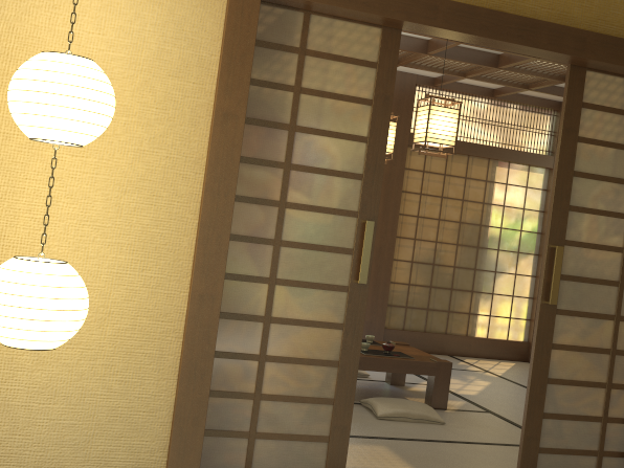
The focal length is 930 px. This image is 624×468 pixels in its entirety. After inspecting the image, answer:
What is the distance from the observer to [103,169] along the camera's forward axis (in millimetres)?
3999

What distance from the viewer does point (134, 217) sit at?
4.04 meters

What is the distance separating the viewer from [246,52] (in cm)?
409

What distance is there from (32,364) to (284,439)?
3.92ft

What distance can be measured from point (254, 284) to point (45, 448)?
114 centimetres

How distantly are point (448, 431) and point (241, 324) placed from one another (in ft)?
7.58

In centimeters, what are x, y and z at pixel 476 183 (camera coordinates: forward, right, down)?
(1029, 184, -56)

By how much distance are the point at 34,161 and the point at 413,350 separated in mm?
4192

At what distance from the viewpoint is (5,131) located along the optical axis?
389 cm

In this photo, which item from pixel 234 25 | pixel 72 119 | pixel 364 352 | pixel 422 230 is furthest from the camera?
pixel 422 230

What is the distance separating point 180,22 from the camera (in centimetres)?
406

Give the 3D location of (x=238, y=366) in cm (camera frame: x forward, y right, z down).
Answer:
(432, -34, 61)

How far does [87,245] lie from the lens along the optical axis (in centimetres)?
399

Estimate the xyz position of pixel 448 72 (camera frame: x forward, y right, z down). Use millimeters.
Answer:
(9183, 1364, -1610)

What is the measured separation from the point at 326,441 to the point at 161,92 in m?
1.80

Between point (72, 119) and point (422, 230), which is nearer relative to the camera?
point (72, 119)

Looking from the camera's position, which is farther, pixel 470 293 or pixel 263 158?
pixel 470 293

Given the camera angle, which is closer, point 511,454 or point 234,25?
point 234,25

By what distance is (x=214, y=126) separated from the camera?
406 centimetres

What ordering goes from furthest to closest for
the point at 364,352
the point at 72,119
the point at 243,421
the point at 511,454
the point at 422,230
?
the point at 422,230, the point at 364,352, the point at 511,454, the point at 243,421, the point at 72,119

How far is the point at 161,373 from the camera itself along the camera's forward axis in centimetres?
410

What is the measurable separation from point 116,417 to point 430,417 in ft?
9.19

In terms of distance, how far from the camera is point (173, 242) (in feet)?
13.4
